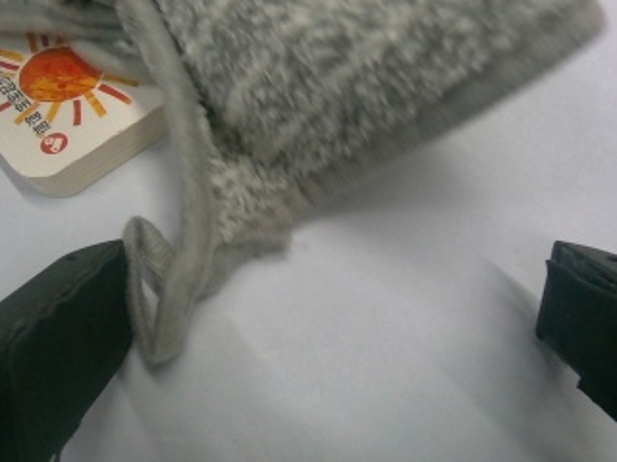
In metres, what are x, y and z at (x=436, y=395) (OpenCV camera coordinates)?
(0.028, 0.036, 0.091)

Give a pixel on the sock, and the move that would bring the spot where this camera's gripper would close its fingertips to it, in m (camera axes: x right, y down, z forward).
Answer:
(351, 87), offset (0.003, -0.035, -0.029)

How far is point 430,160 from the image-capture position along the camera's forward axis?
0.119 m

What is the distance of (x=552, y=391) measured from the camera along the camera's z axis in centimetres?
9.3

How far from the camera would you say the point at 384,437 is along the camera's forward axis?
87 mm

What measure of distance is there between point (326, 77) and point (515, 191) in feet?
0.213

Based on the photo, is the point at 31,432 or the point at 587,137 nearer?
the point at 31,432

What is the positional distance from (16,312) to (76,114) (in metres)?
0.070

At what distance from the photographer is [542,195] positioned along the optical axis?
116 mm

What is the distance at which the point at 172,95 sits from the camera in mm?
96

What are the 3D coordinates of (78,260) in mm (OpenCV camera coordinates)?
(-40, 5, 71)

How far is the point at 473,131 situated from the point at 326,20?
0.210 ft

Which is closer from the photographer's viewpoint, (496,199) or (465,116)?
(465,116)

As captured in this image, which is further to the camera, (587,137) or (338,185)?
(587,137)

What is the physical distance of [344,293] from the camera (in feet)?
0.330

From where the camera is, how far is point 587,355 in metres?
0.073

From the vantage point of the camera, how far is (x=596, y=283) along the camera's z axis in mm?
71

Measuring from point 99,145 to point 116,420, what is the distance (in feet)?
0.215
